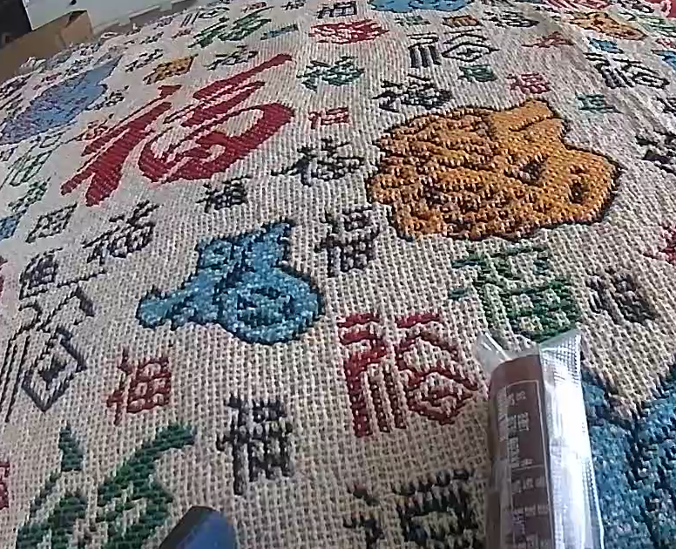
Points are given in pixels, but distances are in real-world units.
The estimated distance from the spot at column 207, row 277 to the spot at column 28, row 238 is 4.5 inches.
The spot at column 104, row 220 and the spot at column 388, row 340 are 5.5 inches apart.
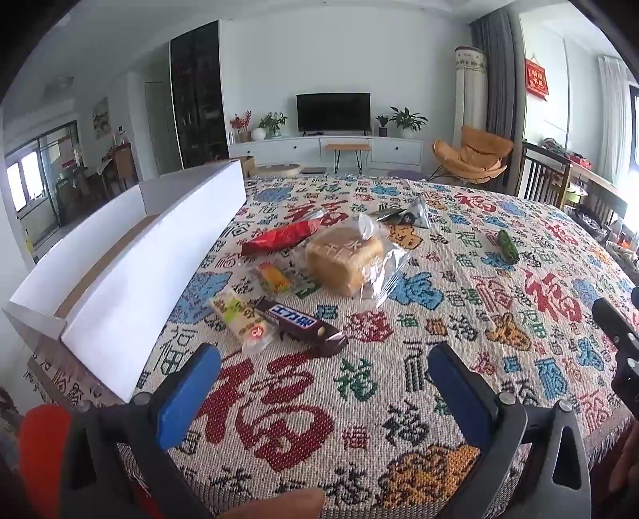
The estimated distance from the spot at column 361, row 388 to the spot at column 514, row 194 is 106.1 inches.
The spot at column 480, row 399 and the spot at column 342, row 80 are 123.1 inches apart.
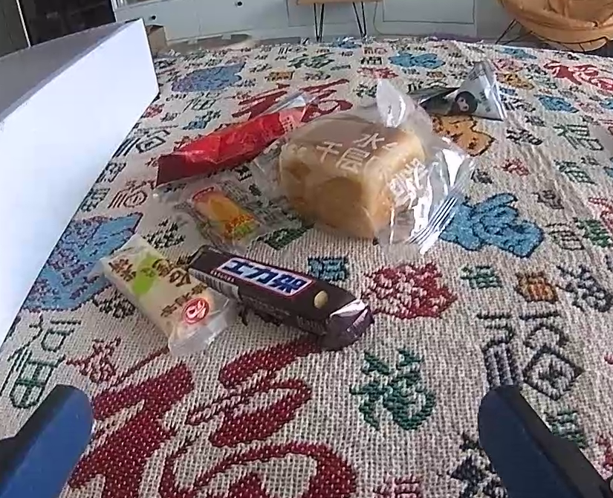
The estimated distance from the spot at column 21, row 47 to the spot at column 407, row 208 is 151.3 inches.
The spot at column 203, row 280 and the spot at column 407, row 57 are 18.3 inches apart.
